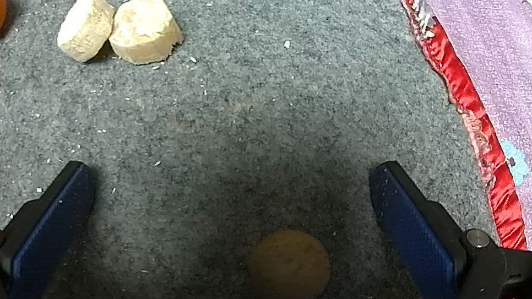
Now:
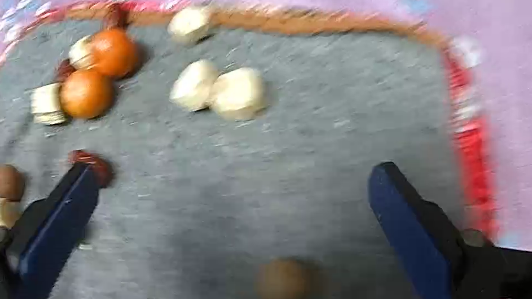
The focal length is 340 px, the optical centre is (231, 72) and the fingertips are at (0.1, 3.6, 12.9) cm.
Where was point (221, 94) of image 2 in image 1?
[126, 25]
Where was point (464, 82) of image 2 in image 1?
out of view
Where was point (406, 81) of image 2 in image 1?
out of view
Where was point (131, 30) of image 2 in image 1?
out of view
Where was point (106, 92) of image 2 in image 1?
out of view
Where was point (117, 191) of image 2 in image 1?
[5, 191]
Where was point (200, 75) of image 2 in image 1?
[93, 5]
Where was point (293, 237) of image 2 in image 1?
[268, 203]
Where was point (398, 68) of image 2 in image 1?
out of view
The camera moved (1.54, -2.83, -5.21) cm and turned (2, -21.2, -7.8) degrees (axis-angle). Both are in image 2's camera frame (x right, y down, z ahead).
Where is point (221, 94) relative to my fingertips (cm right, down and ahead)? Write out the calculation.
Match in image 1: (126, 25)
Lens distortion: small
Without the rotation = (126, 25) rotated by (-2, 21.2, 7.8) degrees = (261, 34)
Parallax in y = 34 - 94 = -60 px
Pixels from centre = 34 - 72 = -38 px
Depth = (focal length * move down - pixels from centre * move ahead) / parallax = (340 * (-2.83) - (-38) * (-5.21)) / (-60) = (-962.2 - 197.98) / (-60) = -1160.18 / (-60) = 19.3 cm
Right of the camera = (x - centre x) * depth / focal length = (221 - 231) * 19.3 / 340 = -0.6 cm
Down from the camera = (y - centre y) * depth / focal length = (94 - 72) * 19.3 / 340 = 1.2 cm
Offset = (right, down, depth) - fingertips = (-0.6, 1.2, 19.3) - (0.1, 3.6, 12.9) = (-0.7, -2.4, 6.4) cm
Is that point where the fingertips would close? no
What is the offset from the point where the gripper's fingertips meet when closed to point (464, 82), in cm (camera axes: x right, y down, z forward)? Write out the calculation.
Match in image 1: out of view, so can't triangulate
Estimated depth: about 16.5 cm
Right of the camera: about 13.7 cm
Down from the camera: about 0.6 cm
Offset = (right, down, depth) - fingertips = (13.7, 0.6, 16.5) - (0.1, 3.6, 12.9) = (13.6, -3.0, 3.6) cm
Is that point where the fingertips would close? no
